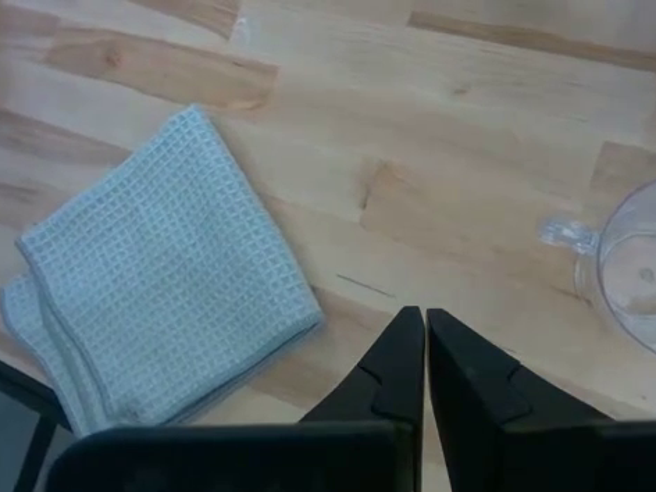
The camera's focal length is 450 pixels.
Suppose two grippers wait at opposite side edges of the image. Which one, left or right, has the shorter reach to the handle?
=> right
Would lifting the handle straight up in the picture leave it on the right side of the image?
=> yes
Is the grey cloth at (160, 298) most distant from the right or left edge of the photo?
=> right
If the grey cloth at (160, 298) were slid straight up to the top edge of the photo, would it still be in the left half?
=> yes
